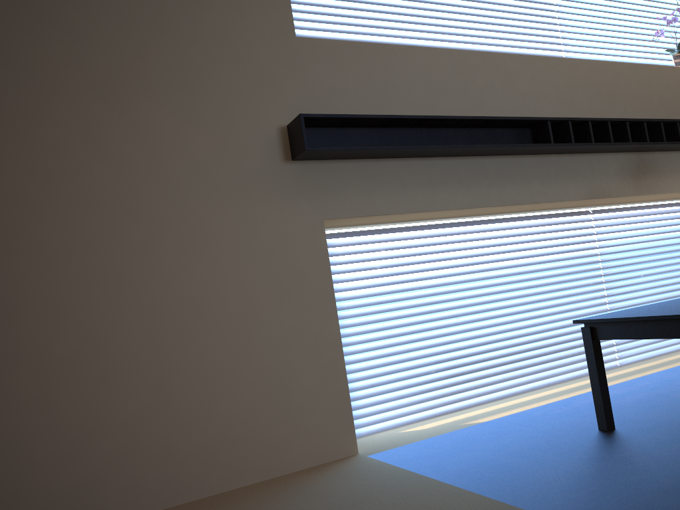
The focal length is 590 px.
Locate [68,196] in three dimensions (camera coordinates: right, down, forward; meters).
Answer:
(-1.35, -0.37, 2.92)

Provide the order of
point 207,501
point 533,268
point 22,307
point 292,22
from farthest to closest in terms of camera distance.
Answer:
point 533,268 > point 292,22 > point 207,501 > point 22,307

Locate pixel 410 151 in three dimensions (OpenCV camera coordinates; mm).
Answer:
(443, -748, 3686)

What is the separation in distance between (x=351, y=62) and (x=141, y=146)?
1456 mm

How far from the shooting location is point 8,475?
267cm

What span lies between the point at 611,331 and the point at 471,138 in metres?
1.68

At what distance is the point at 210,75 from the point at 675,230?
4557 mm

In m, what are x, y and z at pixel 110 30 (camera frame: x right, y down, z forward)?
(-1.21, -1.27, 3.11)

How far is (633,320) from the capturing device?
2.91 meters

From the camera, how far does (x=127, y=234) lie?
303 cm

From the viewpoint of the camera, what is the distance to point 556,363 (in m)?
4.71

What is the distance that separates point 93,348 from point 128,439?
0.49 metres

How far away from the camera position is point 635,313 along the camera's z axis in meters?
3.10

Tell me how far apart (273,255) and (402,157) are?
3.67 feet

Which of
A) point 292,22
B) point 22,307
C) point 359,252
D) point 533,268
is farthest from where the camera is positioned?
point 533,268

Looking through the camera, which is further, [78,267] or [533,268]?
[533,268]

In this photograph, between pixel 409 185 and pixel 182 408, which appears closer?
pixel 182 408

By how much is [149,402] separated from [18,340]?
2.20 feet

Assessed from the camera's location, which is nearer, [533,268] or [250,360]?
[250,360]

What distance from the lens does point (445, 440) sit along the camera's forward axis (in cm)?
345

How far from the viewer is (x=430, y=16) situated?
4.54 m

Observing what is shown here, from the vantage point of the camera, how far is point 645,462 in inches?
101

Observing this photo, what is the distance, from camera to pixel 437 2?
4.59 meters
